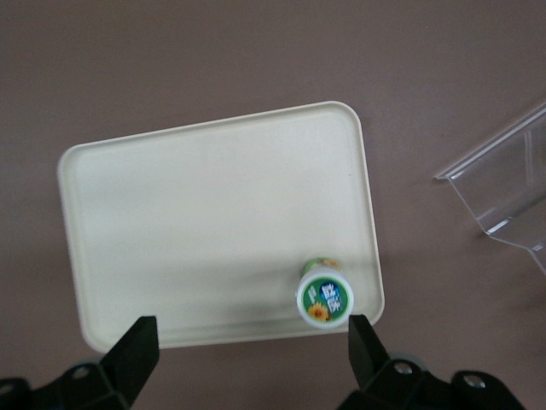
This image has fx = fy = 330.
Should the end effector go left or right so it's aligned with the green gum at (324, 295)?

right

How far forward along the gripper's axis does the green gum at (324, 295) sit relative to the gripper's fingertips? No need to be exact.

roughly 6 in

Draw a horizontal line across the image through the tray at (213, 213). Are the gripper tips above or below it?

below

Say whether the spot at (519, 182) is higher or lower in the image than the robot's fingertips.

higher

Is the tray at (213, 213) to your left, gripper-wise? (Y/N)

Y

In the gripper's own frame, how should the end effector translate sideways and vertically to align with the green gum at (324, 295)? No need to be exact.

right: 2 in, down: 2 in

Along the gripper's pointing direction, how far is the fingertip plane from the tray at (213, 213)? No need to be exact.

roughly 9 in

